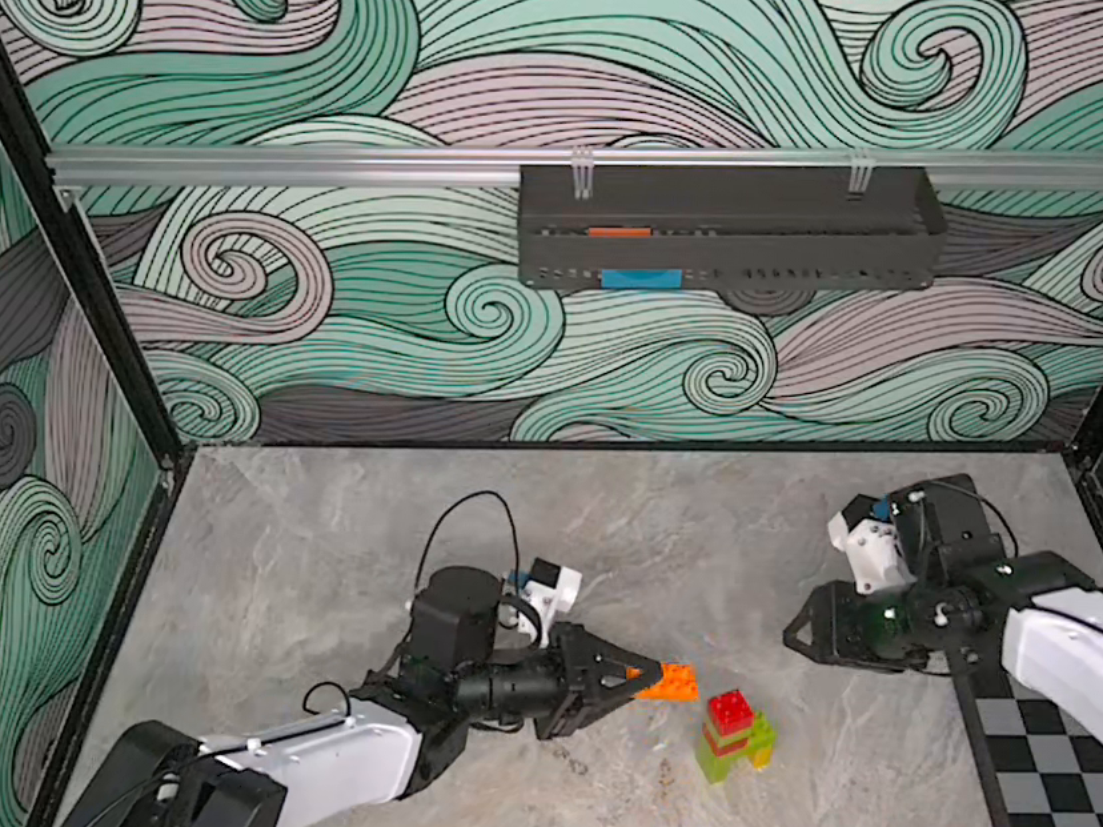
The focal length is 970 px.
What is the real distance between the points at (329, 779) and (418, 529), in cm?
61.3
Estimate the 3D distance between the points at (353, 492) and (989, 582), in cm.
78.8
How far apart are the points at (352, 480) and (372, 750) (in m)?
0.642
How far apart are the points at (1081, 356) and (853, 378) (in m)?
0.270
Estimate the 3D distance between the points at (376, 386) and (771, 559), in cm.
54.1
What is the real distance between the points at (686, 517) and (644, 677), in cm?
37.7
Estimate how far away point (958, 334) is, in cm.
114.5
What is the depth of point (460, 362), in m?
1.181
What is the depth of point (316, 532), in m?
1.158
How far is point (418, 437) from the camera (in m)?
1.249
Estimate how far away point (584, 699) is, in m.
0.777
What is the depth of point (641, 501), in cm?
118.2
